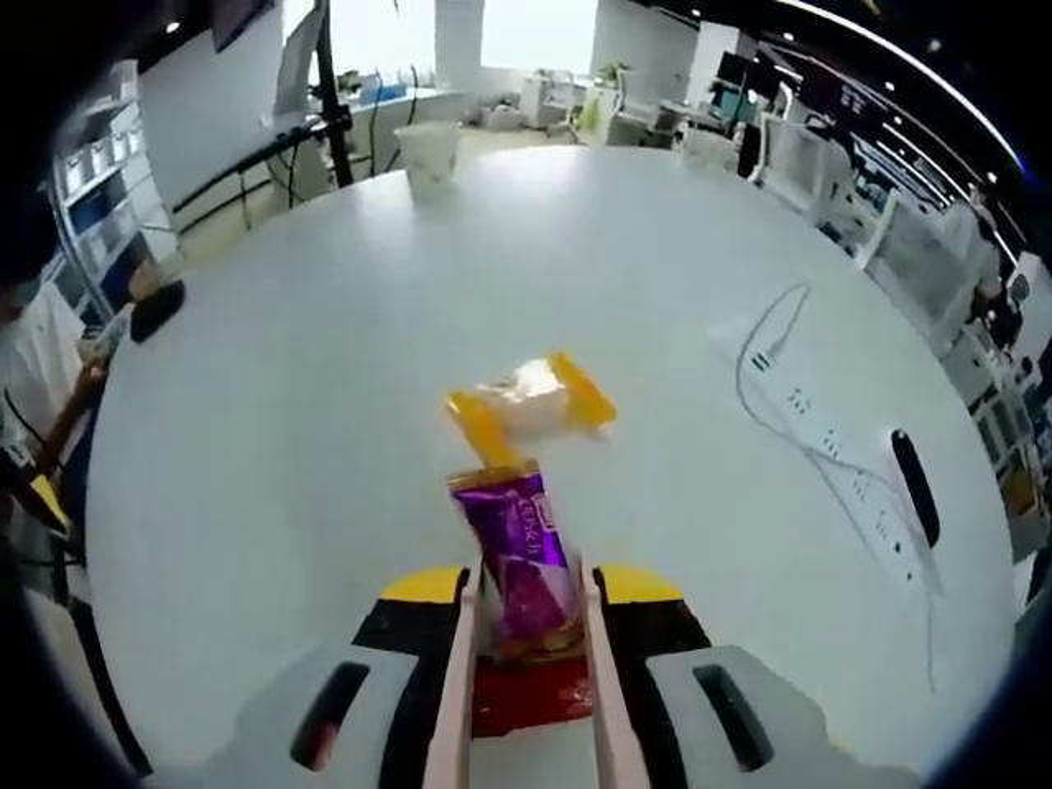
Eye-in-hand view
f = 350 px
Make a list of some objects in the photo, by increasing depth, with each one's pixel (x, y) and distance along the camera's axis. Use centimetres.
- red snack package: [505, 701], 10.0 cm
- yellow snack package: [549, 395], 16.3 cm
- white paper cup: [428, 148], 29.5 cm
- white office chair: [701, 150], 50.2 cm

